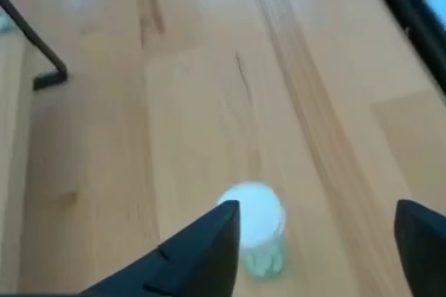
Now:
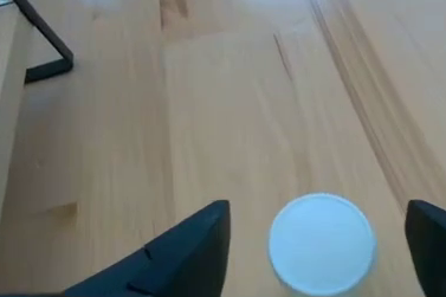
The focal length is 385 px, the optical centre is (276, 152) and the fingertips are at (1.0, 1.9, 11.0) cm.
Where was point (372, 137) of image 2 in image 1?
[308, 139]
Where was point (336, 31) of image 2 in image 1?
[286, 50]
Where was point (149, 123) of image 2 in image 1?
[133, 127]
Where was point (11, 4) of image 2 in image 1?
[15, 28]
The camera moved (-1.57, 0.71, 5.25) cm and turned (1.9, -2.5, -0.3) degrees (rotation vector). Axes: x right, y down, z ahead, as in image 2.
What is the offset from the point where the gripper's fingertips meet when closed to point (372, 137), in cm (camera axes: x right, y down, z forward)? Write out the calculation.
Match in image 1: (308, 139)
Lens distortion: small
Corrected for the turn = (308, 139) rotated by (-1.9, 2.5, 0.3) degrees = (325, 152)
Parallax in x = 325 - 372 = -47 px
Pixels from centre = 325 - 276 = 49 px
Depth = (focal length * move right - pixels from centre * move ahead) / parallax = (385 * (-1.57) - 49 * 5.25) / (-47) = (-604.45 - 257.25) / (-47) = -861.7 / (-47) = 18.3 cm
Right of the camera = (x - centre x) * depth / focal length = (372 - 276) * 18.3 / 385 = 4.6 cm
Down from the camera = (y - centre y) * depth / focal length = (137 - 152) * 18.3 / 385 = -0.7 cm
From the fingertips = (right, down, depth) - fingertips = (4.6, -0.7, 18.3) - (1.0, 1.9, 11.0) = (3.6, -2.6, 7.3) cm
Between the fingers? no
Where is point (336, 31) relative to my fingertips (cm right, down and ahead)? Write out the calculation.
Match in image 1: (286, 50)
Lens distortion: small
Corrected for the turn = (286, 50) rotated by (-1.9, 2.5, 0.3) degrees = (303, 63)
Parallax in x = 303 - 336 = -33 px
Pixels from centre = 303 - 276 = 27 px
Depth = (focal length * move right - pixels from centre * move ahead) / parallax = (385 * (-1.57) - 27 * 5.25) / (-33) = (-604.45 - 141.75) / (-33) = -746.2 / (-33) = 22.6 cm
Right of the camera = (x - centre x) * depth / focal length = (336 - 276) * 22.6 / 385 = 3.5 cm
Down from the camera = (y - centre y) * depth / focal length = (31 - 152) * 22.6 / 385 = -7.1 cm
From the fingertips = (right, down, depth) - fingertips = (3.5, -7.1, 22.6) - (1.0, 1.9, 11.0) = (2.5, -9.0, 11.6) cm
Between the fingers? no
